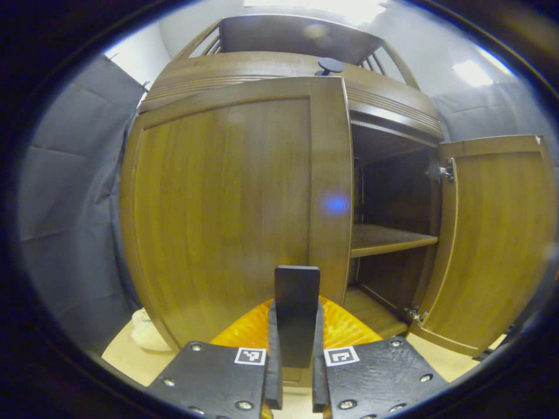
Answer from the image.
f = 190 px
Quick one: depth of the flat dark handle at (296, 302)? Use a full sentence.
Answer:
The flat dark handle at (296, 302) lies at roughly 4.4 inches from the camera.
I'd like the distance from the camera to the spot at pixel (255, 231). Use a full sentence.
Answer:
Measured from the camera, the spot at pixel (255, 231) is 6.4 inches away.
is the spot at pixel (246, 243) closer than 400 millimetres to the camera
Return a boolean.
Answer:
True
